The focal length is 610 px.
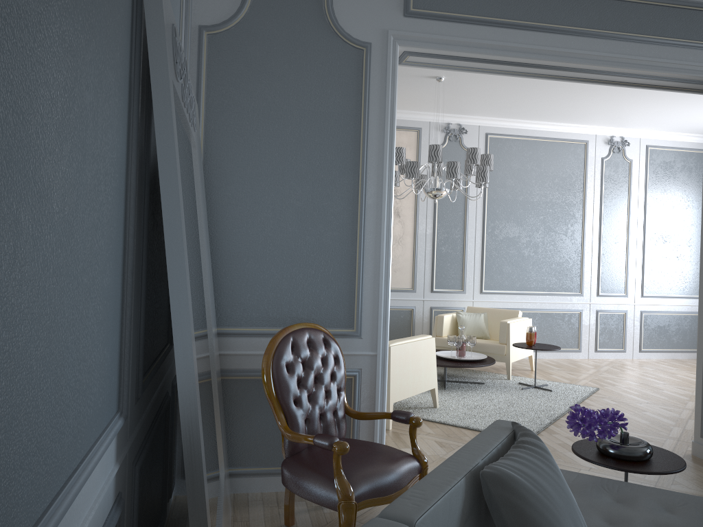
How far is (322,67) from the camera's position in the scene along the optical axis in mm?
2934

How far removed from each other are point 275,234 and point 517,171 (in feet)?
15.7

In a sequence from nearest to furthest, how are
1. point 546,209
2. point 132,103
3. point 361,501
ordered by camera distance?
point 132,103
point 361,501
point 546,209

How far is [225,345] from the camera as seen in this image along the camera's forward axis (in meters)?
2.85

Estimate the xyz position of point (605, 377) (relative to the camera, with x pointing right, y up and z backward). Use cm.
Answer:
(255, -125, -611)

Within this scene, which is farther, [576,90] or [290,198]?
[576,90]

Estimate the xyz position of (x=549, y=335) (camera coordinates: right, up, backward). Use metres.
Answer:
(2.32, -0.96, -7.12)

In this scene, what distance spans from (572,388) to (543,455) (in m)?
4.24

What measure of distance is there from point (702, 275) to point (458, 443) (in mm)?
1793

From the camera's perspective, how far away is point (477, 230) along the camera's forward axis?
6946 millimetres

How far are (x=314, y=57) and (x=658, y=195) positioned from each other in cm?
593

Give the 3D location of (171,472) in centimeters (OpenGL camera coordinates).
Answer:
(-76, -92, -256)

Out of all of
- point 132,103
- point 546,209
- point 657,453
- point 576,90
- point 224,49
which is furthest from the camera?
point 546,209

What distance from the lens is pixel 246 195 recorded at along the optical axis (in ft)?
9.41

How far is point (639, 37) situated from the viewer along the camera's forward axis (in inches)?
127

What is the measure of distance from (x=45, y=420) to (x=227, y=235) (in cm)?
207

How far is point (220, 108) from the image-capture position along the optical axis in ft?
9.34

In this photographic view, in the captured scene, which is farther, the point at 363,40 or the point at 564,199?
the point at 564,199

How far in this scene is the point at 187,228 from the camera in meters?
1.79

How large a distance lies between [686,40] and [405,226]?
3.79m

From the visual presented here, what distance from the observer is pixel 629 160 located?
729 centimetres

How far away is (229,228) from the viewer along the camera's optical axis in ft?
9.37

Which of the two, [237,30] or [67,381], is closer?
[67,381]
